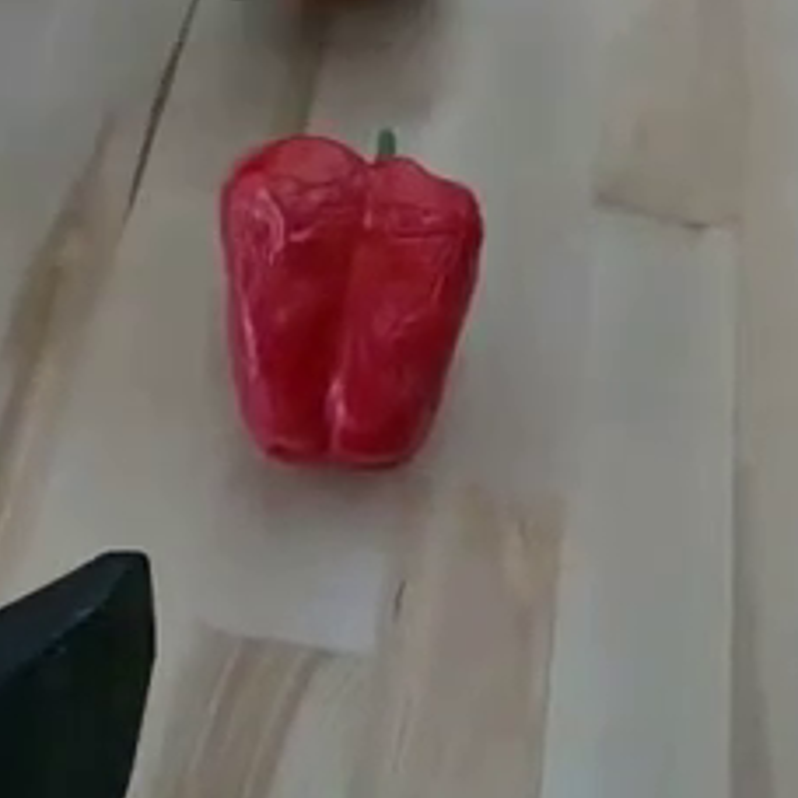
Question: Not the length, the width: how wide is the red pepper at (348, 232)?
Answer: roughly 5.4 centimetres

